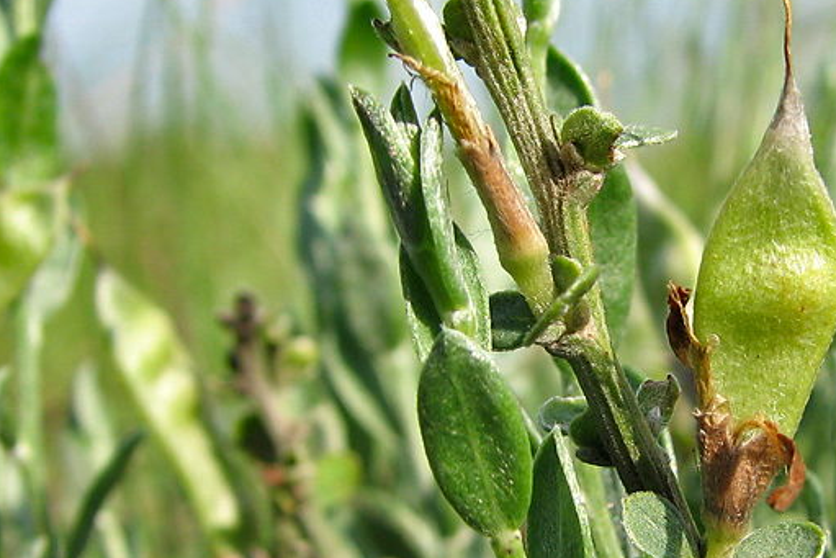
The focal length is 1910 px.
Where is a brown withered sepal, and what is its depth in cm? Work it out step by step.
Location: (730, 437)
Opposite edges: (671, 283), (776, 509)
Span in the image = √((776 − 671)² + (509 − 283)²) = 249 px
True span ≈ 1.4 cm
Distance = focal length × true span ÷ span in the image = 1910 × 1.4 ÷ 249 = 10.7 cm
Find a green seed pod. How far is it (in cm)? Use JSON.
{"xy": [771, 267], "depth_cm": 10.8}
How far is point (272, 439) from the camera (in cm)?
19.5
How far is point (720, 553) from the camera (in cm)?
11.1
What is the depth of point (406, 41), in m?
0.103
